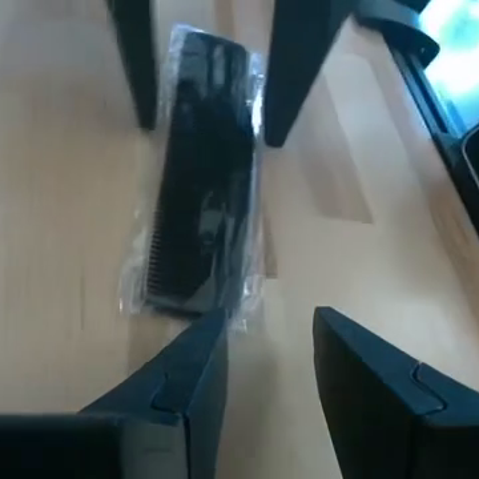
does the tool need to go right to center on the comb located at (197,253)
no
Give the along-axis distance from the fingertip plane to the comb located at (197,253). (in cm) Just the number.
1.5
